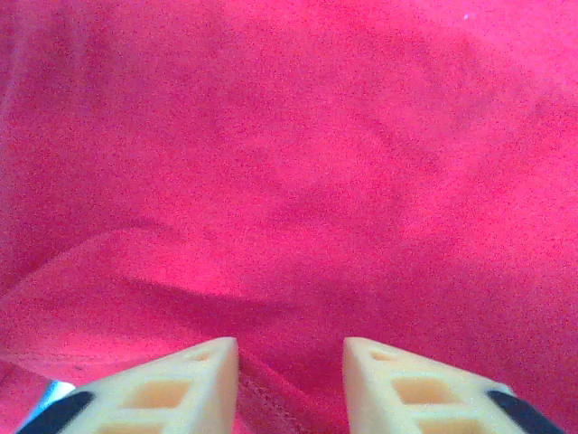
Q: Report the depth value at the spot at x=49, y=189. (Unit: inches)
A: The camera is 6.4in from the spot at x=49, y=189.
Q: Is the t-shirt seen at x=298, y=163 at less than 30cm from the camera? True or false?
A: true
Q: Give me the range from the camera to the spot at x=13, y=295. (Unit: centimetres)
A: It's about 14.2cm away.
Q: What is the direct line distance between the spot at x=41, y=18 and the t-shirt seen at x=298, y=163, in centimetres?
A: They're about 17.5cm apart.
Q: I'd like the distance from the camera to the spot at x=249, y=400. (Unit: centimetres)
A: It's 11.7cm away.
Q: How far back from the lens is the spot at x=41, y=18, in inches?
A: Looks like 7.7in.
